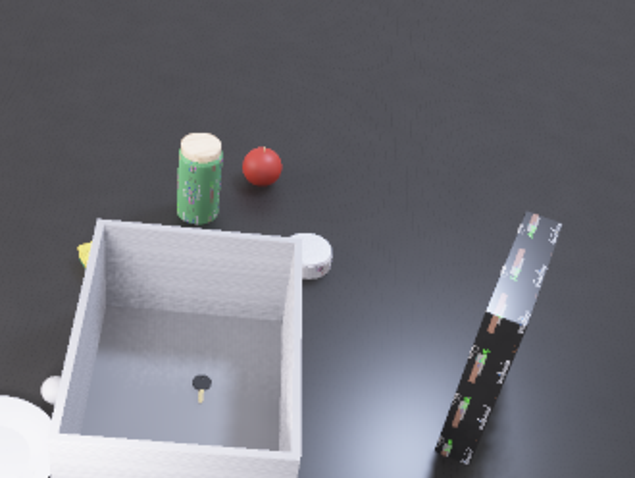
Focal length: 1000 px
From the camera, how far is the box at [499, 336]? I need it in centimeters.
roughly 125cm
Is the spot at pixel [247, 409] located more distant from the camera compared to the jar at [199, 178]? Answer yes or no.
no
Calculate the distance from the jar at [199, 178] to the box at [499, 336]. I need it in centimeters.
roughly 62cm
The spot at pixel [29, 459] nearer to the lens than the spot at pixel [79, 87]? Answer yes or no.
yes
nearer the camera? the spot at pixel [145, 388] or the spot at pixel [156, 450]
the spot at pixel [156, 450]
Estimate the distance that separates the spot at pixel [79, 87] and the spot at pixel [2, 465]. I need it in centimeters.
roughly 91cm
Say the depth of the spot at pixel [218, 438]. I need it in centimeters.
roughly 138cm
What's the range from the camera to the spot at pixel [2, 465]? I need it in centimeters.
roughly 130cm
